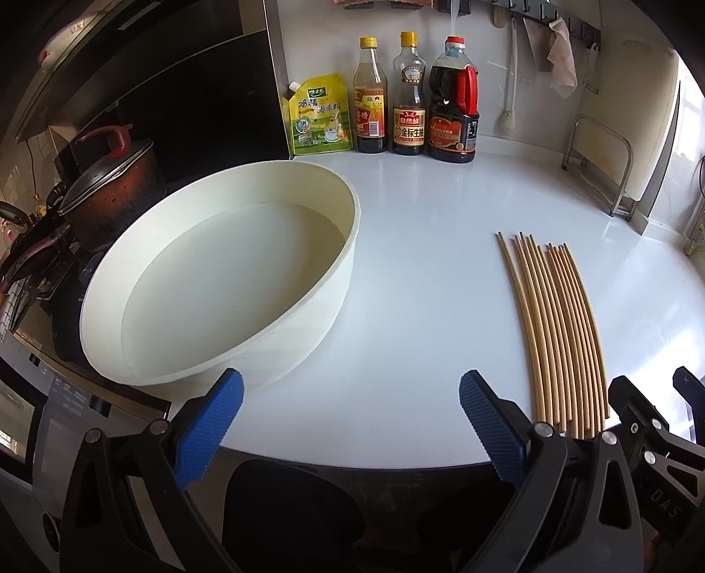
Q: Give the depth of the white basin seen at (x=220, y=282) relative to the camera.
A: 24.2 centimeters
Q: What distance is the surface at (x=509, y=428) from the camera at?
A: 6.8 centimeters
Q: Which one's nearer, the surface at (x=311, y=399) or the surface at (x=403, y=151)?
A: The surface at (x=311, y=399)
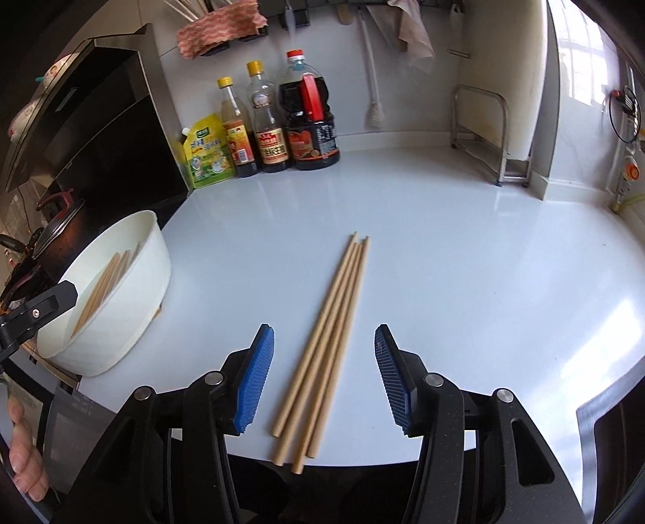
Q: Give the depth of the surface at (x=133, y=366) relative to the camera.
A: 21.4 centimeters
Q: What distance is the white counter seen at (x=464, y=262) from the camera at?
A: 24.3 centimeters
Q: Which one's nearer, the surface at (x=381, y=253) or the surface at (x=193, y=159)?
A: The surface at (x=381, y=253)
